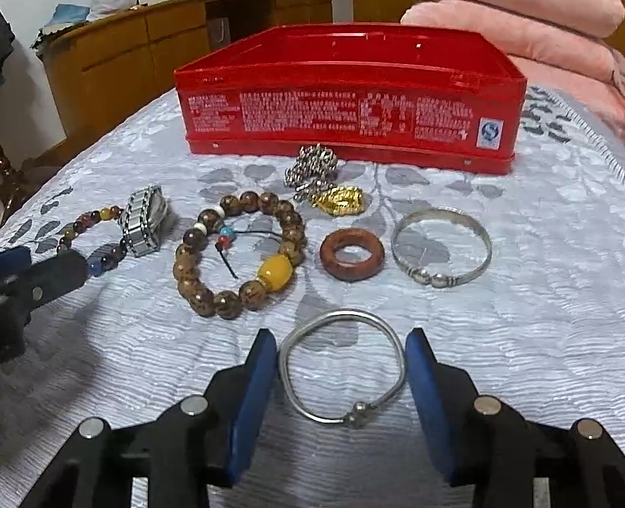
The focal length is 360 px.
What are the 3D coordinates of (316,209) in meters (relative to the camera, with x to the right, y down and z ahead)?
(0.002, -0.024, 0.195)

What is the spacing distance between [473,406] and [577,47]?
1.012 m

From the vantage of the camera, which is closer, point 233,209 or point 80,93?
point 233,209

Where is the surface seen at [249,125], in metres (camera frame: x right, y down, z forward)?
(-0.045, -0.089, 0.234)

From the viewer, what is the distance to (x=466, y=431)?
0.208 ft

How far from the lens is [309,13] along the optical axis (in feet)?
7.198

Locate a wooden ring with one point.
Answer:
(350, 255)

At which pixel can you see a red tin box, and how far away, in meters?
[348,114], 0.211 meters

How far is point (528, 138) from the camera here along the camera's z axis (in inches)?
9.81

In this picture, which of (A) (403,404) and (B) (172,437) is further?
(A) (403,404)

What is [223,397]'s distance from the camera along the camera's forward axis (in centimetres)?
8.4

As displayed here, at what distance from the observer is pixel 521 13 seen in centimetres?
65.7

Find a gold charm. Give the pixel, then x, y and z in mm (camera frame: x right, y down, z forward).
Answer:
(340, 201), at (15, -28, 188)

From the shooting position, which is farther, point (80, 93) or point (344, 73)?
point (80, 93)

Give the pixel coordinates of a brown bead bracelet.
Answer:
(239, 260)

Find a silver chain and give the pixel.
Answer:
(313, 166)

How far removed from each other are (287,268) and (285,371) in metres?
0.047

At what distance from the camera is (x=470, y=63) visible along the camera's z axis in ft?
1.106

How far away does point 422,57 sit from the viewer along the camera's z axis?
35.6 cm

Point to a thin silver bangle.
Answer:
(342, 364)

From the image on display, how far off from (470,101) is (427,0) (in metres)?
0.914

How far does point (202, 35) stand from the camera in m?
1.557

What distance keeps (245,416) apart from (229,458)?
0.015m
